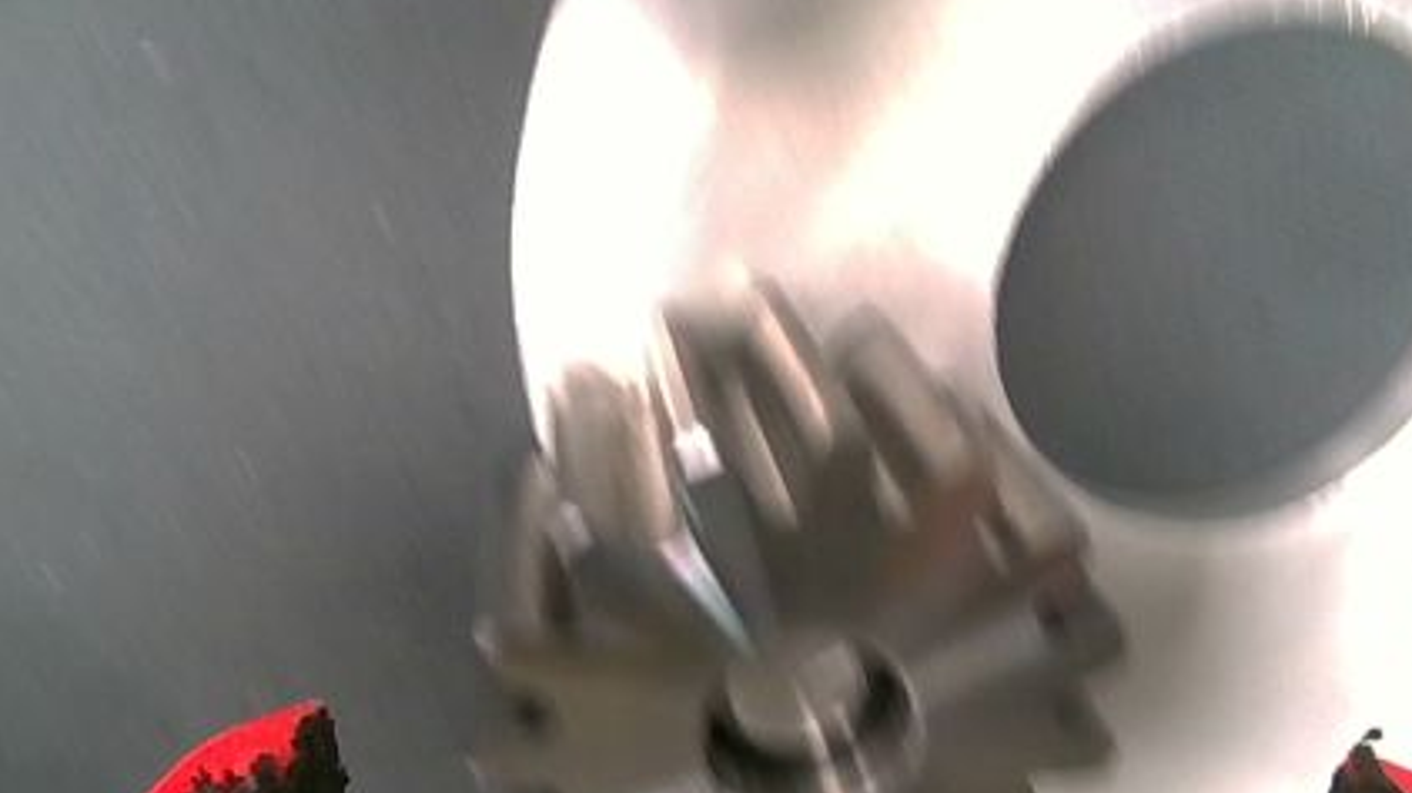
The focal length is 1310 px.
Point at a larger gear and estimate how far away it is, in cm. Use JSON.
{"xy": [798, 627], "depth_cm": 9.7}
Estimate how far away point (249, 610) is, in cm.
13.3
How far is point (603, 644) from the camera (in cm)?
9.6
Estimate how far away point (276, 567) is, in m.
0.131
